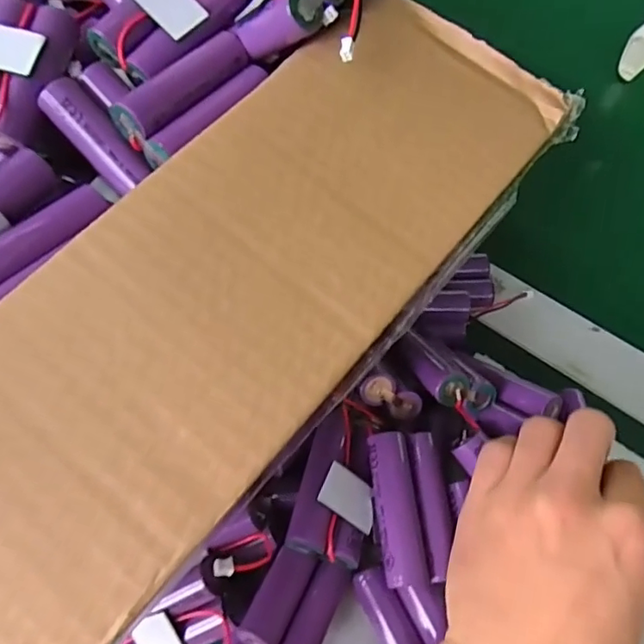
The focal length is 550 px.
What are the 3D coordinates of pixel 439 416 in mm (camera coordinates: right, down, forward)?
(63, 51, 296)

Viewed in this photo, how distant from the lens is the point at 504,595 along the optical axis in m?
0.200

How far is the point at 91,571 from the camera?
0.151 m

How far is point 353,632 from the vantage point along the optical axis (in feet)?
0.871

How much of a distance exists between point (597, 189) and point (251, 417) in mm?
417

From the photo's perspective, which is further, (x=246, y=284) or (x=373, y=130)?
(x=373, y=130)

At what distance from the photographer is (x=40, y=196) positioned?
0.230 metres

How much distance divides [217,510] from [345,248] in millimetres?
96

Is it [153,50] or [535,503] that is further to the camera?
[153,50]

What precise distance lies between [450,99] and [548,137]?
4.3 cm

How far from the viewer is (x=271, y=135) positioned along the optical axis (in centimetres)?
20.9

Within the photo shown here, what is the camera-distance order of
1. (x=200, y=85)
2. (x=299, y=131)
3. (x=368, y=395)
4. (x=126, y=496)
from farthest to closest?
(x=368, y=395)
(x=200, y=85)
(x=299, y=131)
(x=126, y=496)

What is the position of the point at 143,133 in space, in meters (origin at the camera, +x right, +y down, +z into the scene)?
(-0.070, -0.074, 0.217)

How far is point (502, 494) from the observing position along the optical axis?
226mm

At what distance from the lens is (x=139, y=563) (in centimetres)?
15.2

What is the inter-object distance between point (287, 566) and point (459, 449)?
0.311 feet

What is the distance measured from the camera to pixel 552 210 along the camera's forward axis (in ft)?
1.542

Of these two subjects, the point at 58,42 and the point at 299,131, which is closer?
the point at 299,131

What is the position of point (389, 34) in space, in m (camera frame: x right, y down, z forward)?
(0.029, -0.122, 0.234)

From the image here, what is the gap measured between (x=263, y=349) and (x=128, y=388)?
42 mm

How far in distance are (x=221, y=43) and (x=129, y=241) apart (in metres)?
0.111

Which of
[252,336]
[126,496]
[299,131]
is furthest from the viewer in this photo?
[299,131]

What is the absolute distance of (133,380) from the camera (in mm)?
168
